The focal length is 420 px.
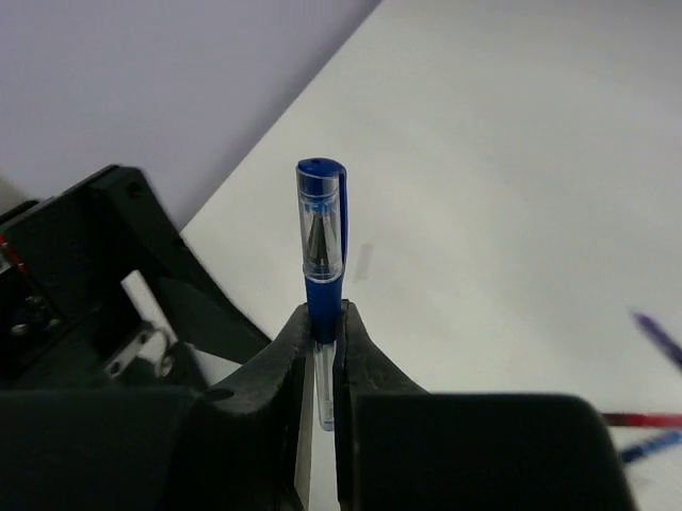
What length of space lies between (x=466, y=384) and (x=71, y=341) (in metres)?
0.291

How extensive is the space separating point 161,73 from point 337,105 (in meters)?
0.224

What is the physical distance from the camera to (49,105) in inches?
18.47

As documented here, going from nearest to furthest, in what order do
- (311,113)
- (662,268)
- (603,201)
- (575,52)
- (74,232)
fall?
(74,232) < (662,268) < (603,201) < (575,52) < (311,113)

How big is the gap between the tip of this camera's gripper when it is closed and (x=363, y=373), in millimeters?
65

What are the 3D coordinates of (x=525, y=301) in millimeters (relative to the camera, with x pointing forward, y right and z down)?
(358, 156, 37)

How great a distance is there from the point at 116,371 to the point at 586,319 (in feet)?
1.080

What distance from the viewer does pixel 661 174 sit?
1.128ft

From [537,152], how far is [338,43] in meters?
0.372

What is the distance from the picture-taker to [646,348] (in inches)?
11.99

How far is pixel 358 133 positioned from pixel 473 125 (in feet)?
0.477

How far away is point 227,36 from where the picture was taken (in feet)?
1.759

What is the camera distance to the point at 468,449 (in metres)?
0.031

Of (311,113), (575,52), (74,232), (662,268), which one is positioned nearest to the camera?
(74,232)

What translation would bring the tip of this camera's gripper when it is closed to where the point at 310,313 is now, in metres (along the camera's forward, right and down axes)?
(-0.021, -0.005, -0.003)

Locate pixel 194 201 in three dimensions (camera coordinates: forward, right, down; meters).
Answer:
(0.637, -0.225, -0.086)

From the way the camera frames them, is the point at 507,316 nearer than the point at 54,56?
Yes

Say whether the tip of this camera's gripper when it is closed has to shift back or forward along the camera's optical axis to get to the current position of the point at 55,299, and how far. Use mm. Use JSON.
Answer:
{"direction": "forward", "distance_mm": 29}

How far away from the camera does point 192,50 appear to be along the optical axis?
522 millimetres

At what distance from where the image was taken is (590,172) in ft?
1.220

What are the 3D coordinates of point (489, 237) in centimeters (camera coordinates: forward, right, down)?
(39.5, 13.8, -2.0)

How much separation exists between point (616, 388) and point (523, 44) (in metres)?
0.366

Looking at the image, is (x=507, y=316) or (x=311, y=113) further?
(x=311, y=113)

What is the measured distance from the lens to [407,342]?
1.301 feet

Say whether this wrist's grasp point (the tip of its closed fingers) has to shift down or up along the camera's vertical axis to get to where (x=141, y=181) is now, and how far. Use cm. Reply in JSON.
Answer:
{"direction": "up", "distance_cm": 5.5}

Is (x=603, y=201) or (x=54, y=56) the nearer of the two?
(x=603, y=201)

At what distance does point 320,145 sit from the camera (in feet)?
1.826
